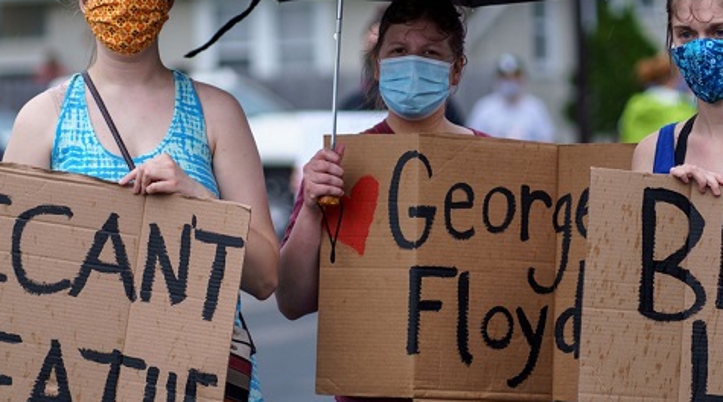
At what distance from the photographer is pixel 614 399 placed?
7277mm

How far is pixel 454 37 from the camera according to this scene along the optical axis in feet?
27.7

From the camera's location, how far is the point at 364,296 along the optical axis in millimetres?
8124

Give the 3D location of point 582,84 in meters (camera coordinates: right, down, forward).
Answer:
(3.43, -1.81, 51.60)

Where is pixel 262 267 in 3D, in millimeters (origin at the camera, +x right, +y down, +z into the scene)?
(-226, 151, 7580)

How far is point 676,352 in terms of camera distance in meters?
7.28

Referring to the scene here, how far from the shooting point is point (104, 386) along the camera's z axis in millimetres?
7285

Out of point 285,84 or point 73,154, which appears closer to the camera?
point 73,154

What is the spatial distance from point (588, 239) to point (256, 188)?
2.99 feet

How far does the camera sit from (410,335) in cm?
803

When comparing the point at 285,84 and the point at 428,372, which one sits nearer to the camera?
the point at 428,372

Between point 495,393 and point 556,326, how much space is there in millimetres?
243

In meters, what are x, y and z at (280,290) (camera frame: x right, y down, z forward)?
(-0.20, 0.22, 8.27)

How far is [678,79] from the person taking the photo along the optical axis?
25263mm

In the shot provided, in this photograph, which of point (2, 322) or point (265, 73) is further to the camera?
point (265, 73)

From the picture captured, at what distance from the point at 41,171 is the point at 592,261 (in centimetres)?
123

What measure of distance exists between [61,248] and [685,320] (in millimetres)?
1383

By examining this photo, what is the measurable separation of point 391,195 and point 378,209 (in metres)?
0.05

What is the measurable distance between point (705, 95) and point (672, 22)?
0.24m

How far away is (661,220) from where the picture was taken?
23.9 ft

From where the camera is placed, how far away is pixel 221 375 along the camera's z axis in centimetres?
725
